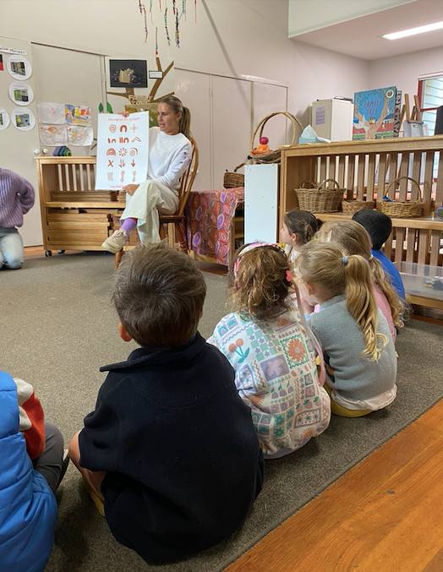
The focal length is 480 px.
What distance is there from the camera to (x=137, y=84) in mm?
3871

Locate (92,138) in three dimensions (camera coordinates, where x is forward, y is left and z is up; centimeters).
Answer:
(468, 125, 144)

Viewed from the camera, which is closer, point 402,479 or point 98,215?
point 402,479

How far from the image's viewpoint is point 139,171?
3400 mm

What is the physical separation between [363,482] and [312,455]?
5.8 inches

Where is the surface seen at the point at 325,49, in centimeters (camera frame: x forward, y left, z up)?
(657, -142, 324)

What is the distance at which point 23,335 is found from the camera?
2102mm

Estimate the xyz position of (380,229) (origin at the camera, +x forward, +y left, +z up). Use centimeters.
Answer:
(207, -68, 24)

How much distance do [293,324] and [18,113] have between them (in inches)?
156

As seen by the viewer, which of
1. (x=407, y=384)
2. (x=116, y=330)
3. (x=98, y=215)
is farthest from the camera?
(x=98, y=215)

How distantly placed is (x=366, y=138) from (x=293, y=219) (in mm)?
826

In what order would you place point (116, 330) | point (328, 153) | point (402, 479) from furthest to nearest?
point (328, 153) > point (116, 330) > point (402, 479)

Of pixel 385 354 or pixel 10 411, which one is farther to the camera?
pixel 385 354

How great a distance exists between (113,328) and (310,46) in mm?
5641

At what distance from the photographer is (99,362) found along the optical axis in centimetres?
182

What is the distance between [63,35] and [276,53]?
2.76 meters

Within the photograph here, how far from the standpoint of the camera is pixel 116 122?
3508mm

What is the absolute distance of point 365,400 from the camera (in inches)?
54.6

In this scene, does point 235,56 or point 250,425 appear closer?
point 250,425

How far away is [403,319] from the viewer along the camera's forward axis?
7.53 feet

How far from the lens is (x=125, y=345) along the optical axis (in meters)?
2.00

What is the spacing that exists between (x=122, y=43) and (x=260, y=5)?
1.97 metres

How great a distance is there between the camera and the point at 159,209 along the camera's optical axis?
3.23 m
